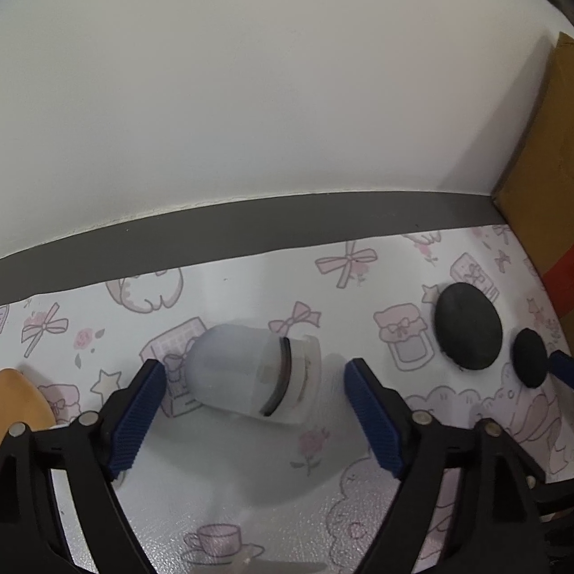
physical length of the frosted white jar	6 cm
straight-line distance the patterned mat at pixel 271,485 to the large puff at pixel 467,326	13 cm
closest to lens, the patterned mat or the large puff	the patterned mat
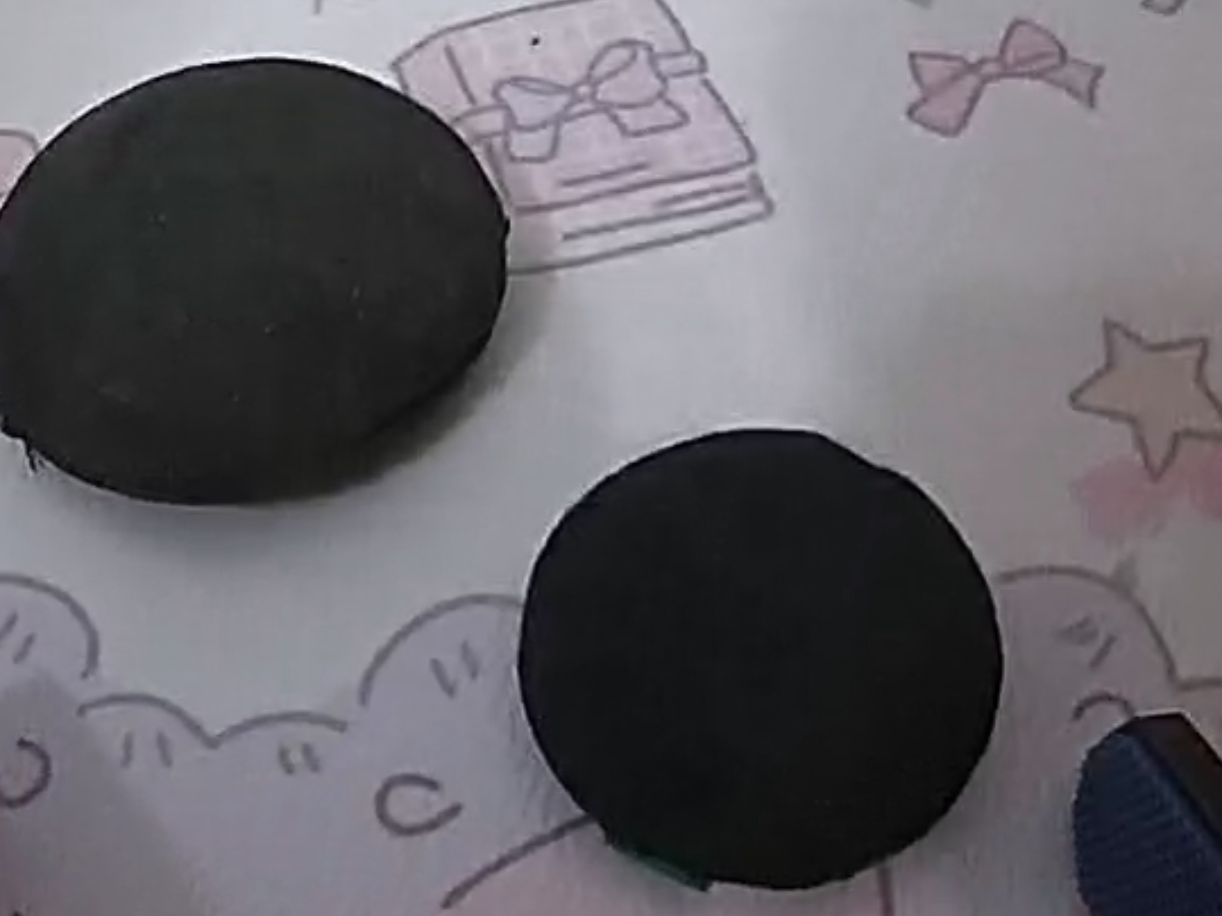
straight-line distance the small black round puff at pixel 760,658 to the large black round puff at pixel 239,277	6 cm
